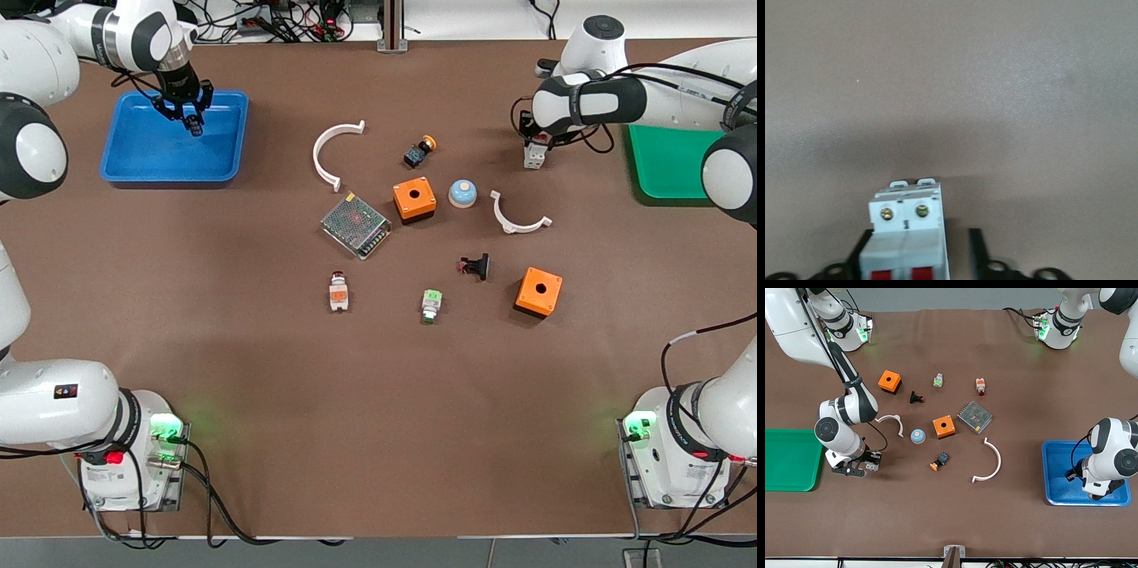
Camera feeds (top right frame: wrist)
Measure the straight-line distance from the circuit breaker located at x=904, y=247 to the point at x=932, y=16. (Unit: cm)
13.4 cm
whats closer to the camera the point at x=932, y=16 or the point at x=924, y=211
the point at x=924, y=211
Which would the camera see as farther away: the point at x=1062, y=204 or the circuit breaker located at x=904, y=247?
the point at x=1062, y=204
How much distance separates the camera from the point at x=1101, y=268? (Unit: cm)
18.3 cm
